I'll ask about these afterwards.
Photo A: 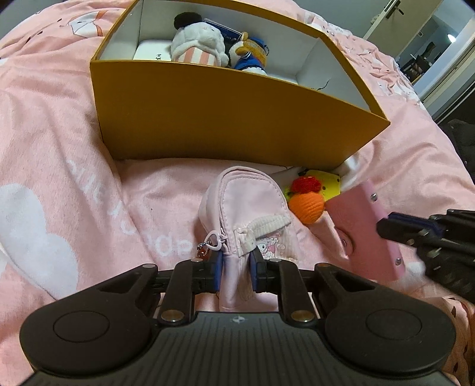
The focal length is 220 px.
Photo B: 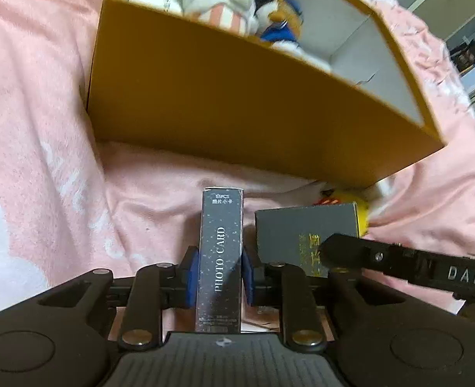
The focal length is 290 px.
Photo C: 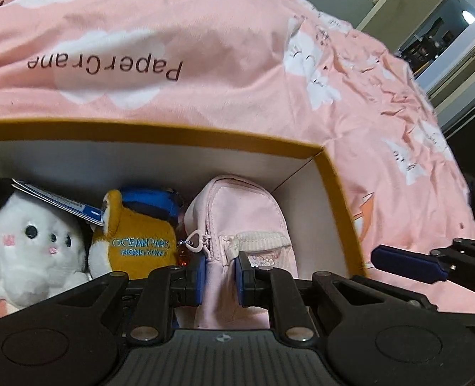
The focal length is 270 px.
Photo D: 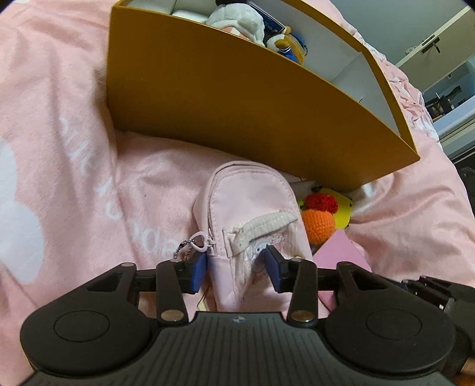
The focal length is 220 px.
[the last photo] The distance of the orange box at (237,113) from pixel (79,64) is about 13.0 cm.
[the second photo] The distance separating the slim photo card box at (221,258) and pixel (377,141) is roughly 16.0 cm.
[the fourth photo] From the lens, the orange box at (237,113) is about 15.1 cm away.
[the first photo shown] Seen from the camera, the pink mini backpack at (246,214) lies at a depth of 15.3 cm.
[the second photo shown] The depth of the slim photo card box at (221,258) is 13.6 cm.
